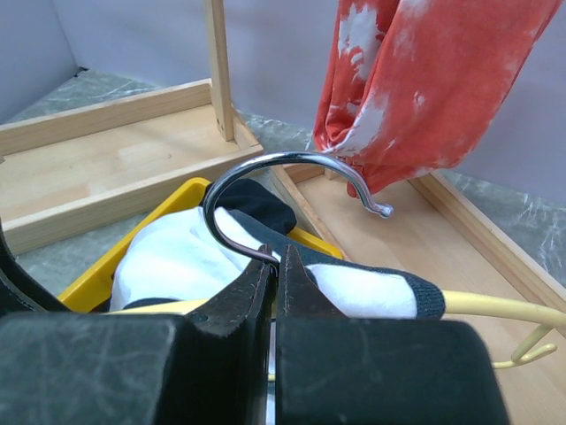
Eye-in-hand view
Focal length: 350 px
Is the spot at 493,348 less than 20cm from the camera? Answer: no
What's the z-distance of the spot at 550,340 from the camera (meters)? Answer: 0.438m
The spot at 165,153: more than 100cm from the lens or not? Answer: no
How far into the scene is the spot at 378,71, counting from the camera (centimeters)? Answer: 30.7cm
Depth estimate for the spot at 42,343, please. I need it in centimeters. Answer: 3.2cm
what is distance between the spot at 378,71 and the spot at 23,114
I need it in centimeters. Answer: 70.6cm
